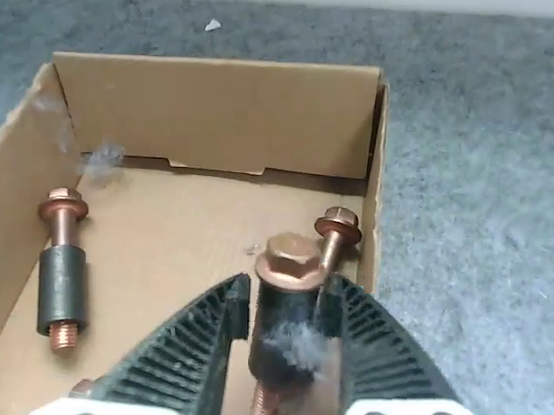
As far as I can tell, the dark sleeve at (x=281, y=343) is 10.9 centimetres from the camera.
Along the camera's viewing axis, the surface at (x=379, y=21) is 26.4 centimetres out.
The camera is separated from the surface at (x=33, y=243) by 18.9 centimetres.
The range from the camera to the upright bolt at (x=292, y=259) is 10.5 centimetres.
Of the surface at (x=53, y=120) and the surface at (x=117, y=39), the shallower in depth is the surface at (x=53, y=120).
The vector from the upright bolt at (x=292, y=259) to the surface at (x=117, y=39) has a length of 24.3 centimetres.
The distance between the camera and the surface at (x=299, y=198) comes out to 19.6 centimetres.
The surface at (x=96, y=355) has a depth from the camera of 16.6 centimetres.
